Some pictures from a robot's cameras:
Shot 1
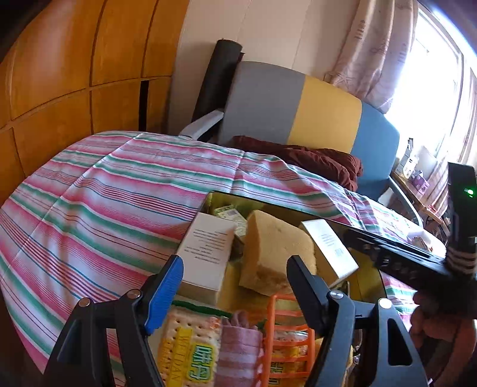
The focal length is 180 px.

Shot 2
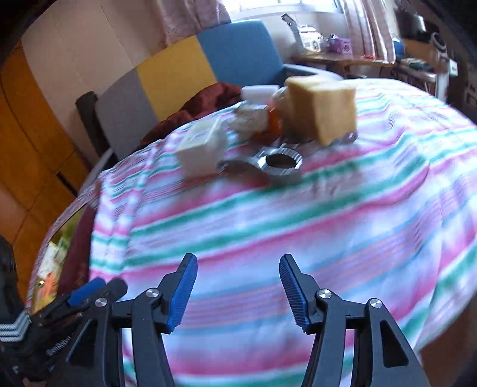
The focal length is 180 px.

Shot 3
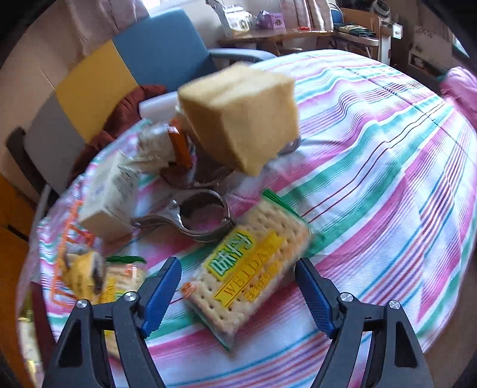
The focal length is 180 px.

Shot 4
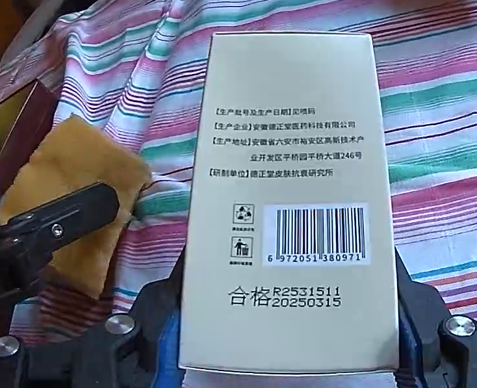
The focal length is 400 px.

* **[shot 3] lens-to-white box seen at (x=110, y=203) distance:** 0.150 m
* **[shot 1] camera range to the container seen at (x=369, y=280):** 0.212 m
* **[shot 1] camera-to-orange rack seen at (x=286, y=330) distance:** 0.160 m
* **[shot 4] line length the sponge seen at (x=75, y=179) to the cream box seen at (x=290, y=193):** 0.122 m
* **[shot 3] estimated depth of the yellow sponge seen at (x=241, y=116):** 0.098 m
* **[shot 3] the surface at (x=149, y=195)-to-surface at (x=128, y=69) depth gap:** 0.330 m
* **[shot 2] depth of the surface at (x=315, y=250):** 0.134 m
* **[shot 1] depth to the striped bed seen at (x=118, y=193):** 0.285 m
